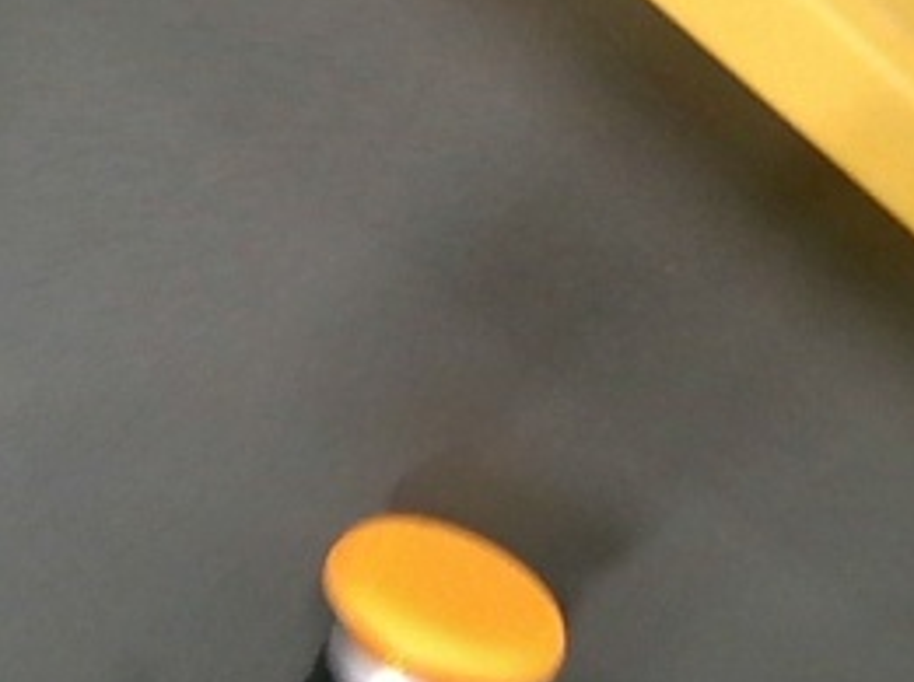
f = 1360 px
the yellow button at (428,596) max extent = 0.04 m.
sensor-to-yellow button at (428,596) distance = 0.21 m.
